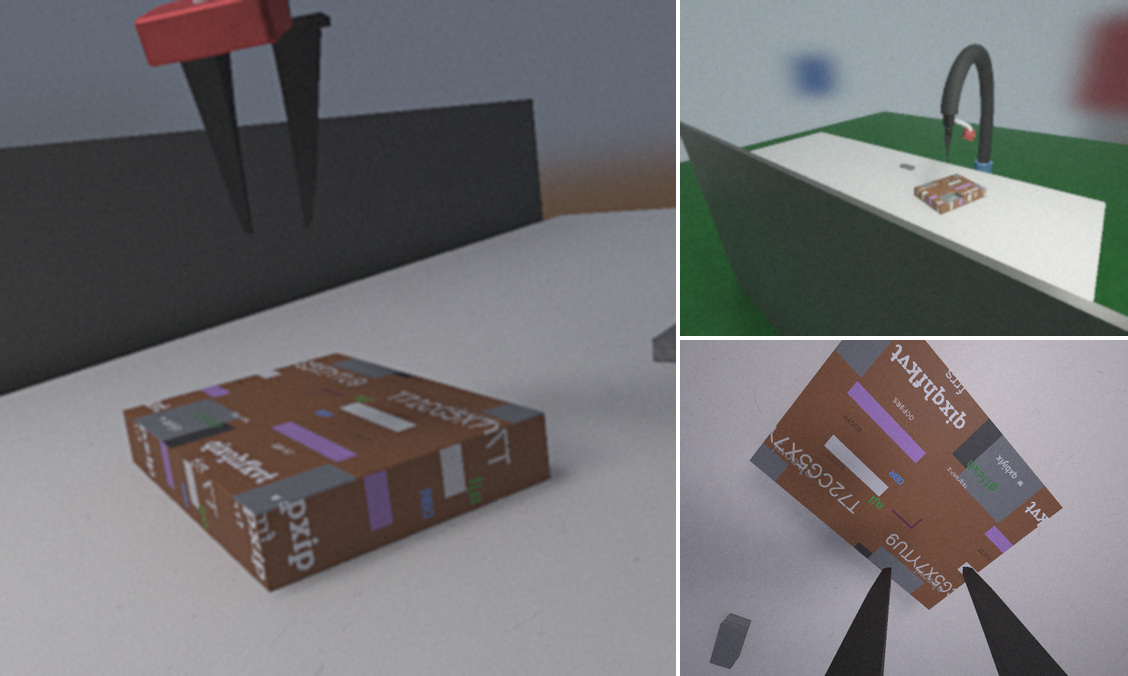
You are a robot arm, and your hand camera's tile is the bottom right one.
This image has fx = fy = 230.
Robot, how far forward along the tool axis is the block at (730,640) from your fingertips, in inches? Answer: 5.2 inches.
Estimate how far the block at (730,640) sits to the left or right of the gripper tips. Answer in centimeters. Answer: 24.0 centimeters left.
